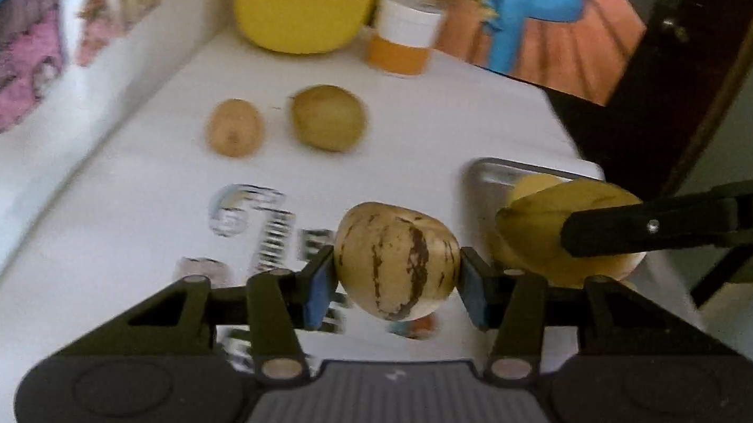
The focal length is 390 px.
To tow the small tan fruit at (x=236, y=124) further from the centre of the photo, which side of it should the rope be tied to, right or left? left
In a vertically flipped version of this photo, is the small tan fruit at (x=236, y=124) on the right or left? left
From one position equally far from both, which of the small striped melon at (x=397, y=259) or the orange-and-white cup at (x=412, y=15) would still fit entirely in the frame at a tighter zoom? the small striped melon
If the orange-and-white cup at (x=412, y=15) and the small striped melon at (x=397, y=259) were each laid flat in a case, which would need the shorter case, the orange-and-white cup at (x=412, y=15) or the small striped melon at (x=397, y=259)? the small striped melon
